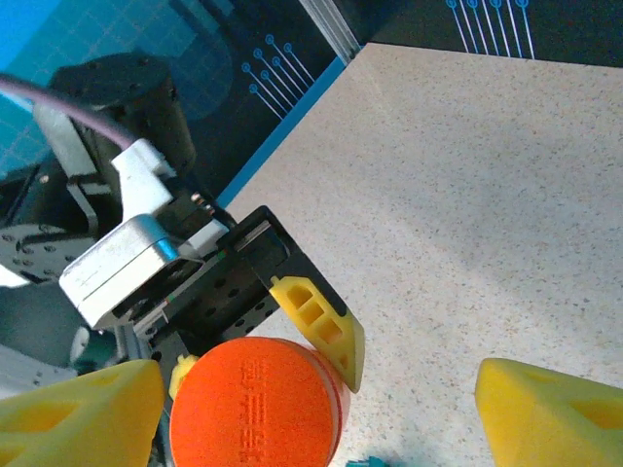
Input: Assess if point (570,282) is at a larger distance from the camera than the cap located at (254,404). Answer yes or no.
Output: Yes
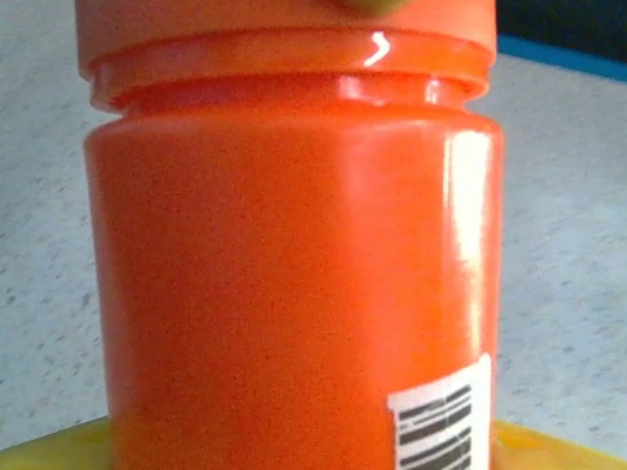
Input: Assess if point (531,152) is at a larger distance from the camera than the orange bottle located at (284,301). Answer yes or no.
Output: Yes
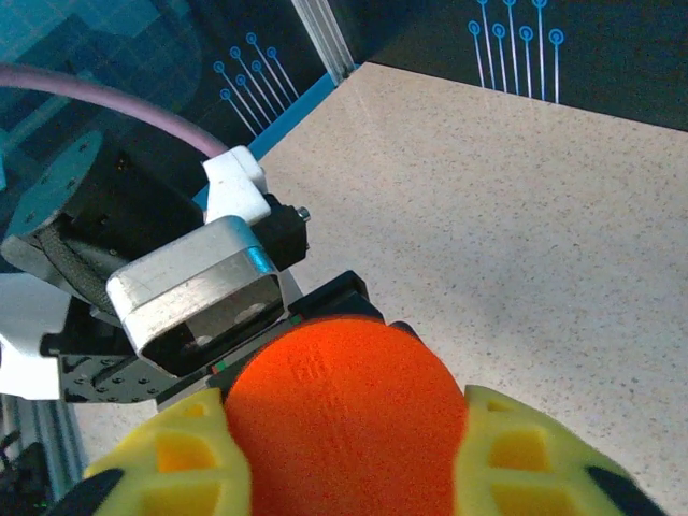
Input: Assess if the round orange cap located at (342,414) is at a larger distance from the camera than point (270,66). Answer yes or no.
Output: No
